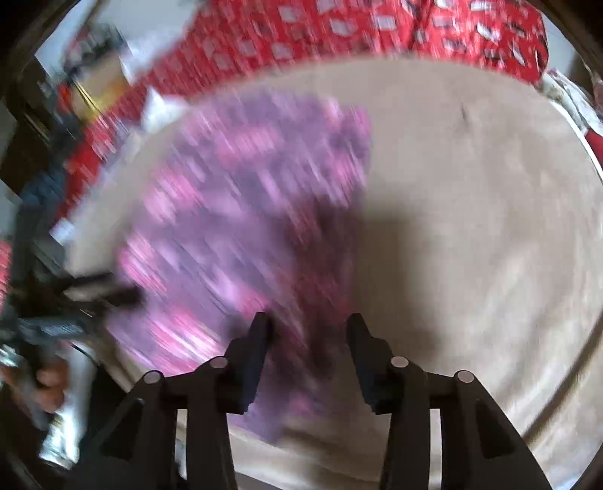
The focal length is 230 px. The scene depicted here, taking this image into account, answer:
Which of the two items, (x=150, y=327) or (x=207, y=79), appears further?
(x=207, y=79)

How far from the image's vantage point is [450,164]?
154 mm

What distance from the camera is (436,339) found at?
0.375ft

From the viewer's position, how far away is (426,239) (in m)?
0.140

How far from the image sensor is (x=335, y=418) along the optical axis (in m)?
0.113

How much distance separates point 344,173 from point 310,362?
0.134 meters

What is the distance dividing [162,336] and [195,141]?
19.5 cm

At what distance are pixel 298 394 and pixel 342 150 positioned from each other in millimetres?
178

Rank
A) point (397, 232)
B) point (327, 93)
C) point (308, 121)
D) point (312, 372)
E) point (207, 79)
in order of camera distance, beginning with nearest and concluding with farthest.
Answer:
point (312, 372)
point (397, 232)
point (308, 121)
point (327, 93)
point (207, 79)

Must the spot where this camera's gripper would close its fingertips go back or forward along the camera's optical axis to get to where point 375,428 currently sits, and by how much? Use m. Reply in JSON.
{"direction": "back", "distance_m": 0.024}

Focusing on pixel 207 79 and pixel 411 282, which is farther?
pixel 207 79

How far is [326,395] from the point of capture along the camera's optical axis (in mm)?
118

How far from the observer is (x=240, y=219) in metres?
0.154

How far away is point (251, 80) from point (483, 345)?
1.741ft

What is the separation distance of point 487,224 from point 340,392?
151mm

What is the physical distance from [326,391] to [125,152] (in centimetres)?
82.7

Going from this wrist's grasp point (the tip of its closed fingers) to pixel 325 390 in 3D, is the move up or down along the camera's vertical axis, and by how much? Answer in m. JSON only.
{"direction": "down", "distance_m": 0.041}

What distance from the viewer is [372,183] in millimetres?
169

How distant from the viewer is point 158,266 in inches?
6.45

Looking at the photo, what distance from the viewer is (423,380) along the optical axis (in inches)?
2.46

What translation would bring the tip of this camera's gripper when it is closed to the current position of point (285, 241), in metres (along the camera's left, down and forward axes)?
(0.013, -0.047, 0.014)

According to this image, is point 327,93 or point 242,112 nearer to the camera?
point 242,112

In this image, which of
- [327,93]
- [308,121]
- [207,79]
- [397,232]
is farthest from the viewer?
[207,79]

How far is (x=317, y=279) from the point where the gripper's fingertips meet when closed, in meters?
0.026

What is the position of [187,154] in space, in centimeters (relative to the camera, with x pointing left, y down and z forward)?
(12.2, -10.8, 20.1)

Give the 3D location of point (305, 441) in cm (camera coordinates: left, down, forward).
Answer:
(0.0, 11.3, 11.1)

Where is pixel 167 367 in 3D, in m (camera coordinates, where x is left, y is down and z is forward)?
(0.105, 0.084, 0.140)
